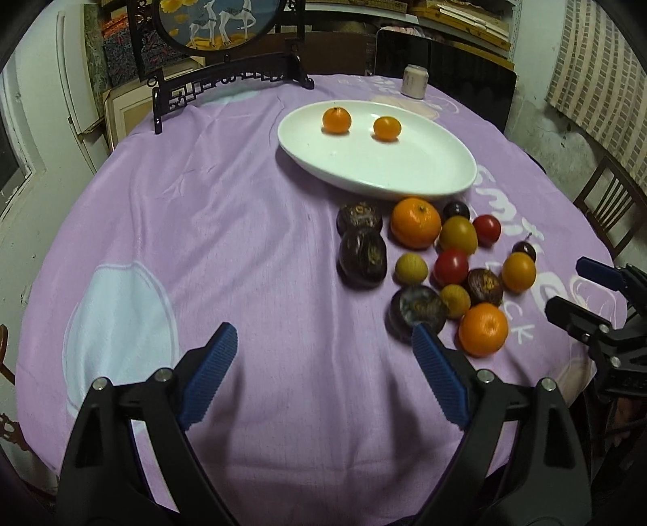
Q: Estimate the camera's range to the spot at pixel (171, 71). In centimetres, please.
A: Around 78.9 cm.
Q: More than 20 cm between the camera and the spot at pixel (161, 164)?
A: Yes
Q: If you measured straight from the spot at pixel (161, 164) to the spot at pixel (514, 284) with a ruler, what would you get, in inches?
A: Looks like 17.7 in.
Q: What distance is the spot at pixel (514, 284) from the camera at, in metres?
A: Roughly 0.172 m.
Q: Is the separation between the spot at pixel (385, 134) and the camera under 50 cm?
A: Yes
